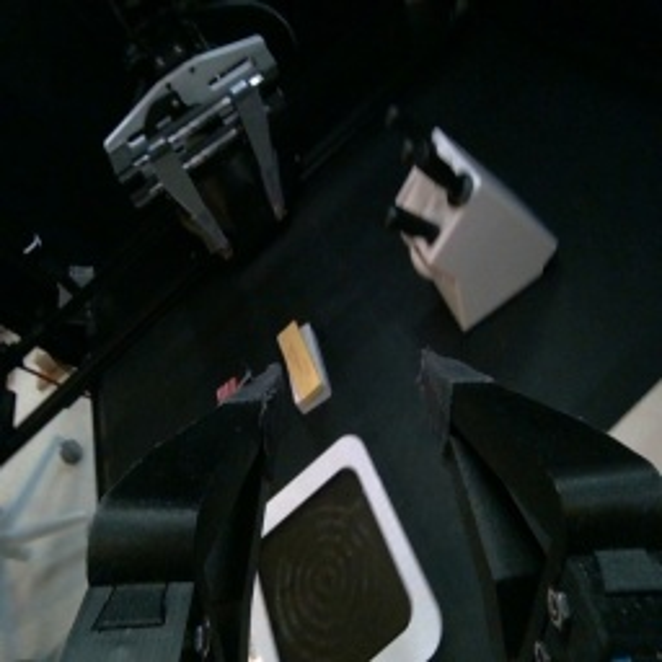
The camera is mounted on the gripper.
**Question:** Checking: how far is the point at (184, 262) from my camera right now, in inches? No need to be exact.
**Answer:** about 29 in

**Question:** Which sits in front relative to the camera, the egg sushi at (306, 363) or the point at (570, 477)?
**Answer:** the point at (570, 477)

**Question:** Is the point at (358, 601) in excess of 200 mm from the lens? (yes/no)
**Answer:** yes

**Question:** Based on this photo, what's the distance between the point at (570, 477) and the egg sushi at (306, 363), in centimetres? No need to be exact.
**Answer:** about 38 cm

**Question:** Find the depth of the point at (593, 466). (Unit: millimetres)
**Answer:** about 75 mm

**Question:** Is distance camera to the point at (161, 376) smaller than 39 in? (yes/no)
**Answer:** yes

